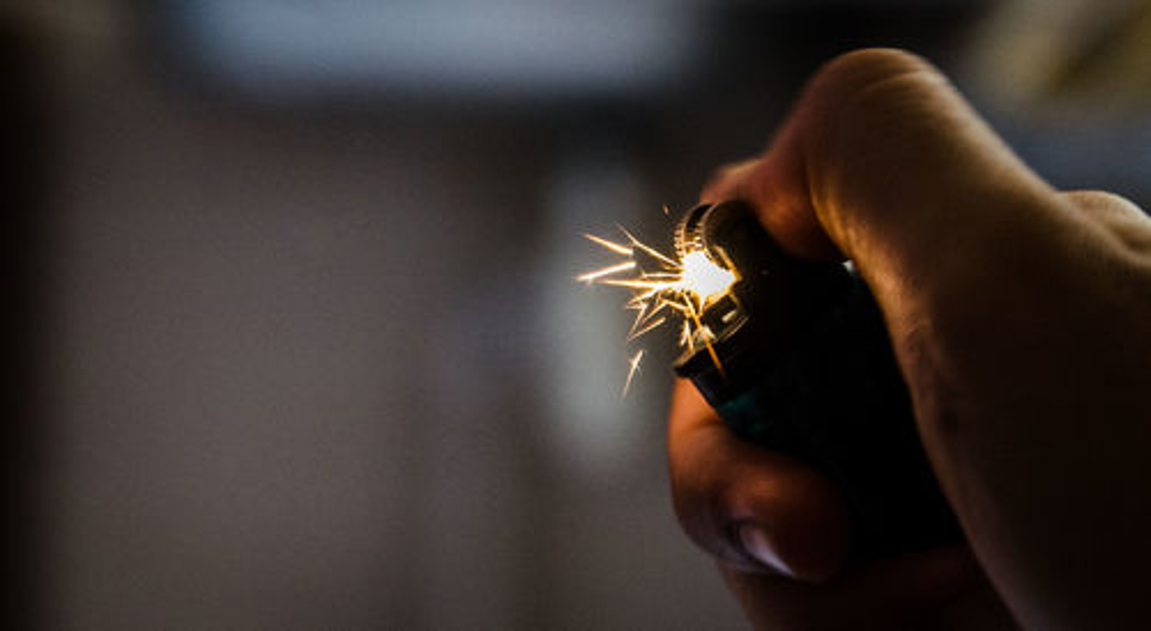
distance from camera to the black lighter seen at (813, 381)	0.11 meters
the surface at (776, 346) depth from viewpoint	0.11 meters
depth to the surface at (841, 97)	0.10 meters
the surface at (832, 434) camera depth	0.11 meters
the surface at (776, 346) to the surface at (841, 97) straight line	0.03 meters
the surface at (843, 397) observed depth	0.11 meters
